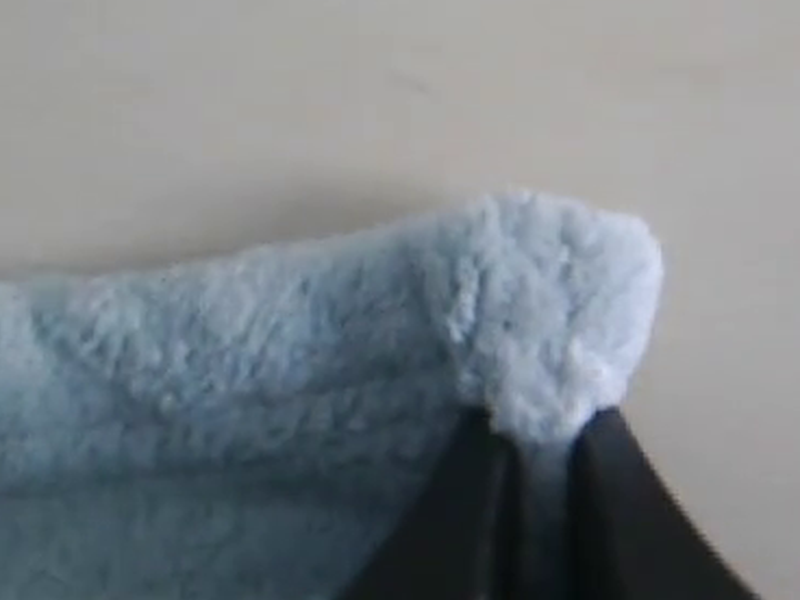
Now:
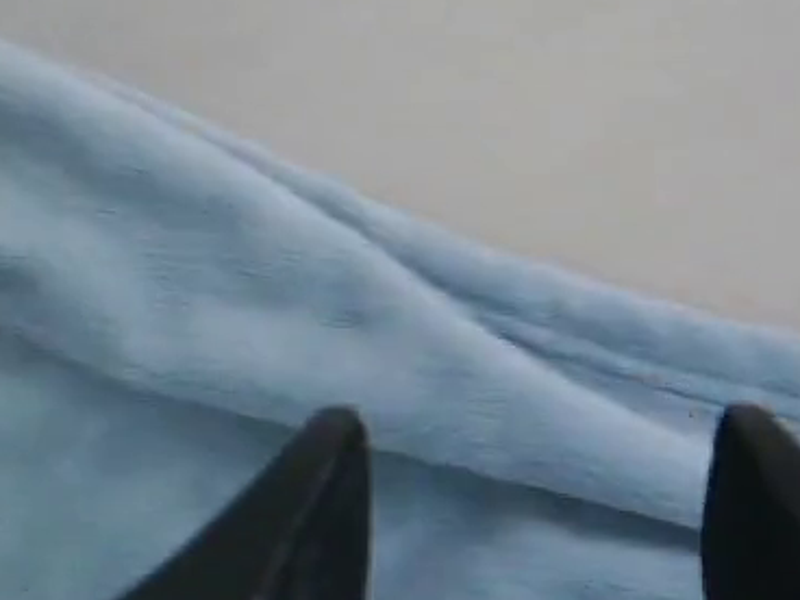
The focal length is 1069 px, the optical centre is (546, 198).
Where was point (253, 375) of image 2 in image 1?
out of view
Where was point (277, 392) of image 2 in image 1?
out of view
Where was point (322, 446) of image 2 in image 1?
on the gripper
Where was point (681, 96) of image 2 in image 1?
out of view
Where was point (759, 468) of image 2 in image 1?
on the gripper
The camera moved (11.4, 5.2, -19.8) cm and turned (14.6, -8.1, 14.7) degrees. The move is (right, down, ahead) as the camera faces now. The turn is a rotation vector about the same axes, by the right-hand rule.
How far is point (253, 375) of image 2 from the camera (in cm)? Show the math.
Same point in image 1: out of view, so can't triangulate
Estimated depth ~ 29.7 cm
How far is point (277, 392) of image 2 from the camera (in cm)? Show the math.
Same point in image 1: out of view, so can't triangulate
Estimated depth ~ 29.5 cm
